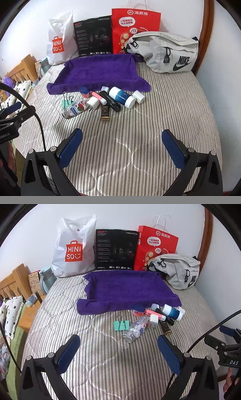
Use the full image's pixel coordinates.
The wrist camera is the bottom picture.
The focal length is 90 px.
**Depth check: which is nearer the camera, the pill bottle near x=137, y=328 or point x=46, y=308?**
The nearer one is the pill bottle near x=137, y=328.

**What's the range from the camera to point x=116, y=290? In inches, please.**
Maybe 14.1 in.

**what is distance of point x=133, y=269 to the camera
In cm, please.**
Roughly 49.1 cm from the viewpoint.

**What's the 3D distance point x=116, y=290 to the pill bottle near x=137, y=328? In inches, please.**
Roughly 7.5 in.

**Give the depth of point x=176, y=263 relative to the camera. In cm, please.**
The camera is 34.3 cm from point x=176, y=263.

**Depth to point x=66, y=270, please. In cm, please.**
About 38.1 cm.

